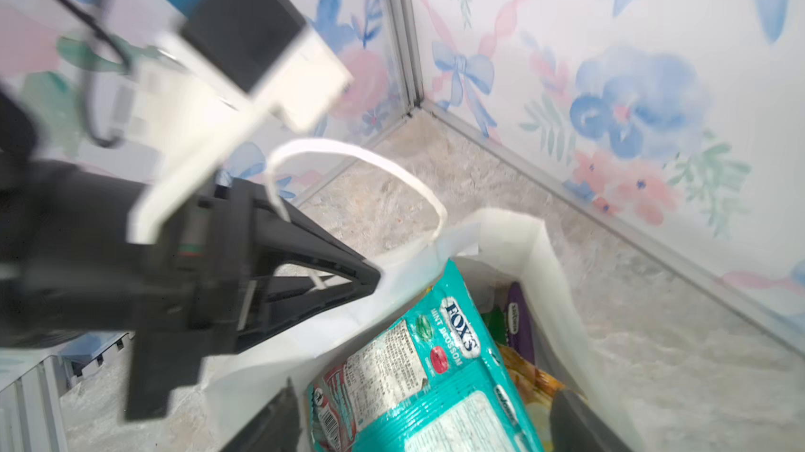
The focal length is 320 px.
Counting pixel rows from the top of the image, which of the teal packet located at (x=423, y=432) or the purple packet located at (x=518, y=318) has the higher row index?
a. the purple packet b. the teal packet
b
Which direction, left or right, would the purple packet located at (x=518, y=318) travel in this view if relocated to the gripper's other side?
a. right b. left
b
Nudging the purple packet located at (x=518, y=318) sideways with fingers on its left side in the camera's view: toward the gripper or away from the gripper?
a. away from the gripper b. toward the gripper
a
